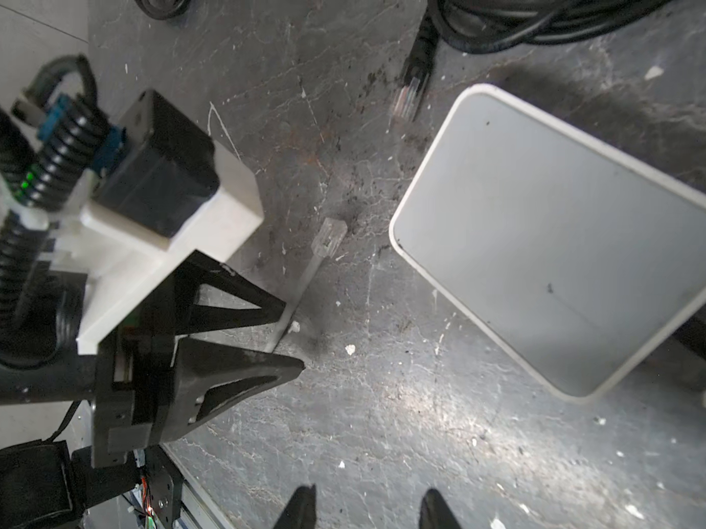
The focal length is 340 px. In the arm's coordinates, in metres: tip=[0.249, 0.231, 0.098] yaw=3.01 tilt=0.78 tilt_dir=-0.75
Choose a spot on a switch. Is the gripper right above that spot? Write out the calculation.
Switch: at (573, 238)
Spot straight below the gripper: (478, 414)
Error right in the image ≈ 0.039 m
Error up in the image ≈ 0.071 m
Image right, in the arm's axes = (cos(yaw), sin(yaw)) = (cos(3.01), sin(3.01)) = (-0.991, 0.131)
Image up, in the arm's axes = (-sin(yaw), cos(yaw)) = (-0.131, -0.991)
Move = error right × image right + error up × image up = 0.039 × (-0.991, 0.131) + 0.071 × (-0.131, -0.991) = (-0.048, -0.065) m
Goal = tip + move = (0.249, 0.231) + (-0.048, -0.065) = (0.201, 0.166) m
Length of the move = √((-0.048)² + (-0.065)²) = 0.081 m
Lined up (within 0.02 m)? 0.081 ≥ 0.02, so no
